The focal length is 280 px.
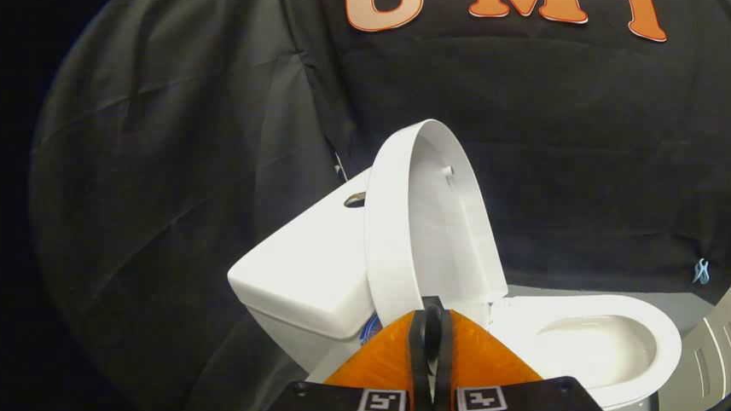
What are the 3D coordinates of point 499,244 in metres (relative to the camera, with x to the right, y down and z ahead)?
(0.558, 0.193, 1.073)

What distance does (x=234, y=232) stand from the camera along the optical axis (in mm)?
922

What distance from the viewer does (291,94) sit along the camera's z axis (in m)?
1.00

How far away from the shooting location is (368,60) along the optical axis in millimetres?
943

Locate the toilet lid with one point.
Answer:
[426, 226]

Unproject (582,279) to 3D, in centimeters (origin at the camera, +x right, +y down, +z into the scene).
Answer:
(95.3, 40.1, 94.4)

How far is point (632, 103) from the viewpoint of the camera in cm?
52.7

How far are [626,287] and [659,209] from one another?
508 millimetres

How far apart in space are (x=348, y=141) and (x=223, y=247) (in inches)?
27.66

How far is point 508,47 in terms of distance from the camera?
0.67m

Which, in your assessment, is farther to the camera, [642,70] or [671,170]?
[671,170]

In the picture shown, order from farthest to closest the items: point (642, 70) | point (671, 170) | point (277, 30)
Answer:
point (277, 30) → point (671, 170) → point (642, 70)

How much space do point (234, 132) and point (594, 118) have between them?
1.21m

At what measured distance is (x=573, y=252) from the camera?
906 millimetres

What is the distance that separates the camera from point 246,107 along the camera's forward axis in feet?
2.92

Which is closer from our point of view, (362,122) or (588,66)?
(588,66)

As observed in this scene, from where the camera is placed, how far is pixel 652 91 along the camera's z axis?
1.509 feet

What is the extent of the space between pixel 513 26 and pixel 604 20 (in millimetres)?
335

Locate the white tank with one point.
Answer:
[304,269]

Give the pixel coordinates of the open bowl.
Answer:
[605,345]
